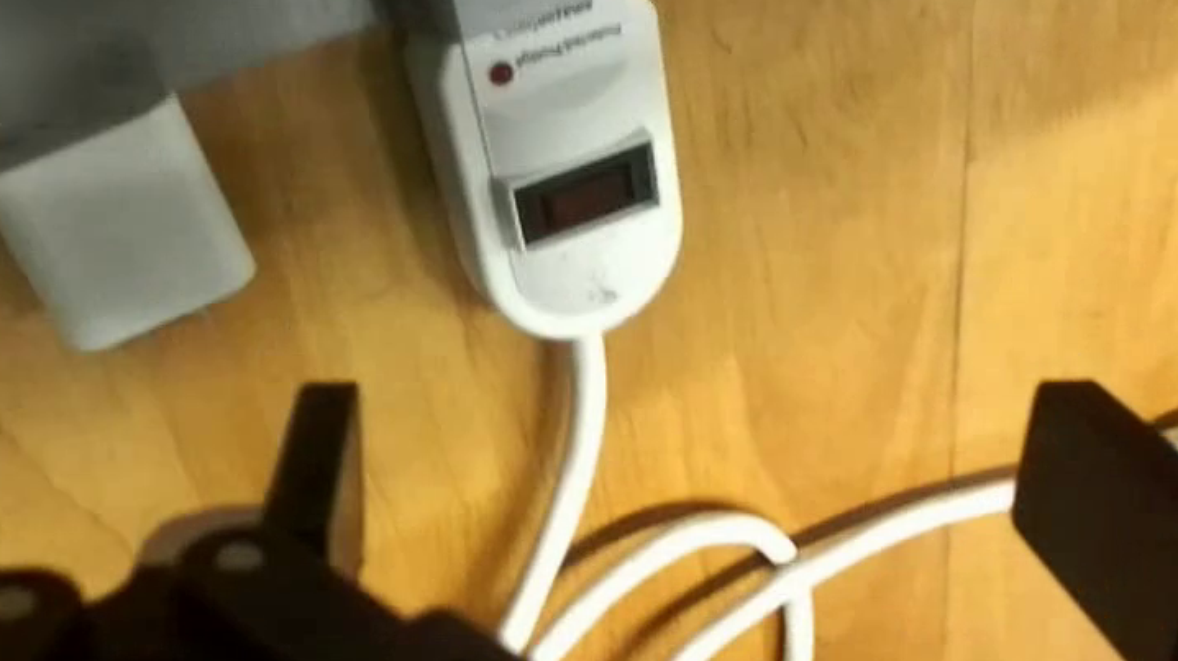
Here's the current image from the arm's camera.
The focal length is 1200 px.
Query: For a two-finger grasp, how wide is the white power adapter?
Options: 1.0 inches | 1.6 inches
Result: 1.6 inches
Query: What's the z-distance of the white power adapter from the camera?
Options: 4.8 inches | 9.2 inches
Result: 9.2 inches
